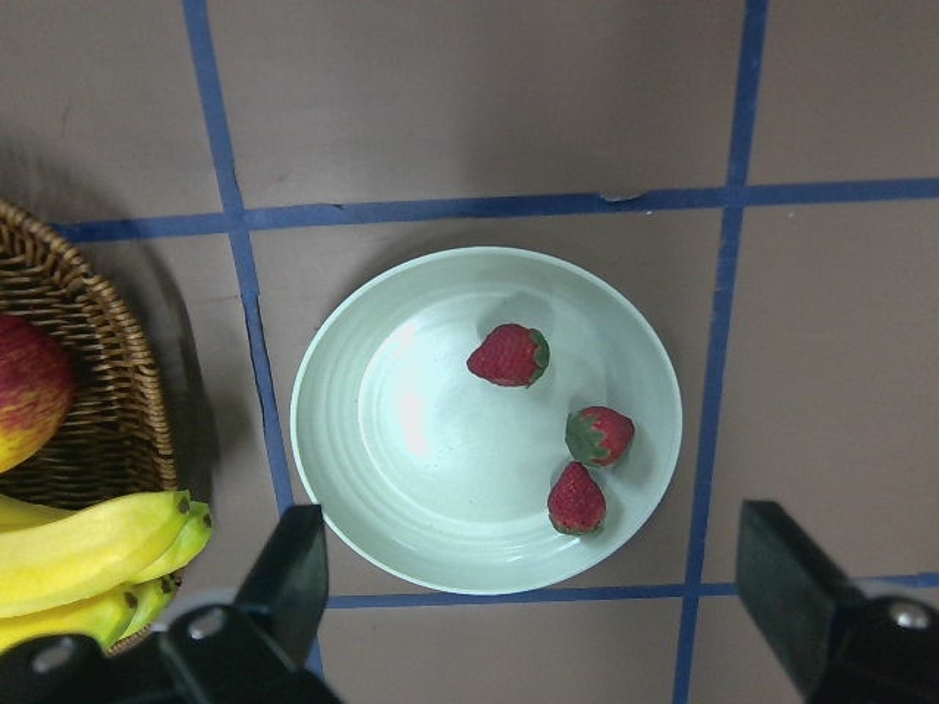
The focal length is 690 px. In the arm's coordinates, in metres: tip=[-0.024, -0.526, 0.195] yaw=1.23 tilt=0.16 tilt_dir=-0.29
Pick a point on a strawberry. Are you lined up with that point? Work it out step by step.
Strawberry: at (509, 358)
Spot straight below the gripper: (509, 292)
Error right in the image ≈ 0.000 m
Error up in the image ≈ -0.023 m
Image right, in the arm's axes = (cos(yaw), sin(yaw)) = (cos(1.23), sin(1.23)) = (0.334, 0.942)
Image up, in the arm's axes = (-sin(yaw), cos(yaw)) = (-0.942, 0.334)
Move = error right × image right + error up × image up = 0.000 × (0.334, 0.942) + (-0.023) × (-0.942, 0.334) = (0.022, -0.008) m
Goal = tip + move = (-0.024, -0.526) + (0.022, -0.008) = (-0.002, -0.534) m
Length of the move = √(0.022² + (-0.008)²) = 0.023 m
Lined up (within 0.02 m)? 0.023 ≥ 0.02, so no
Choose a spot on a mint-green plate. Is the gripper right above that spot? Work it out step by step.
Mint-green plate: at (429, 462)
Spot straight below the gripper: (509, 292)
Error right in the image ≈ -0.044 m
Error up in the image ≈ -0.097 m
Image right, in the arm's axes = (cos(yaw), sin(yaw)) = (cos(1.23), sin(1.23)) = (0.334, 0.942)
Image up, in the arm's axes = (-sin(yaw), cos(yaw)) = (-0.942, 0.334)
Move = error right × image right + error up × image up = -0.044 × (0.334, 0.942) + (-0.097) × (-0.942, 0.334) = (0.077, -0.074) m
Goal = tip + move = (-0.024, -0.526) + (0.077, -0.074) = (0.053, -0.600) m
Length of the move = √(0.077² + (-0.074)²) = 0.107 m
Lined up (within 0.02 m)? 0.107 ≥ 0.02, so no
